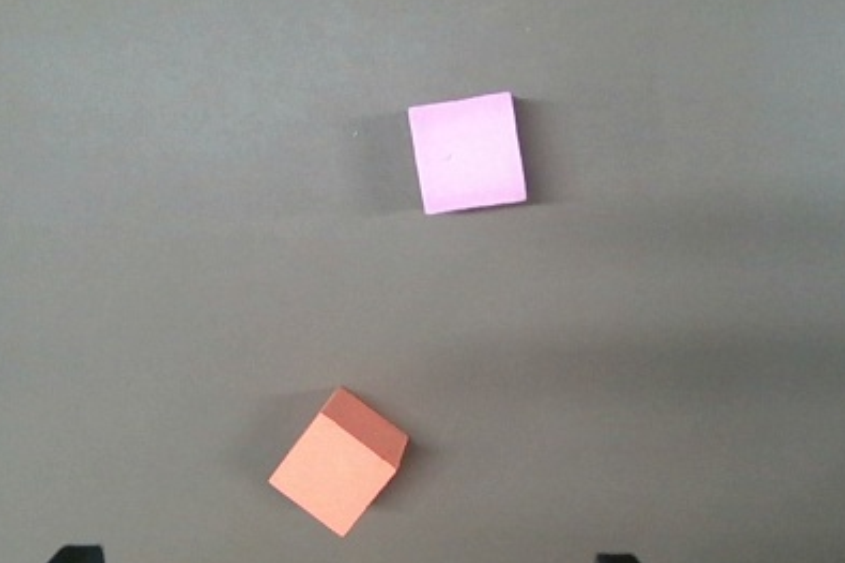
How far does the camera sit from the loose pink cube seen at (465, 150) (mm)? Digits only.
479
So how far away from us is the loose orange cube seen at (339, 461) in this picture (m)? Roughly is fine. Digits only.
0.52
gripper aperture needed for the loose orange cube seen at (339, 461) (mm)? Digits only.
61
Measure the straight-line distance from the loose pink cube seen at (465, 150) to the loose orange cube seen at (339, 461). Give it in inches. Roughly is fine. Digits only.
8
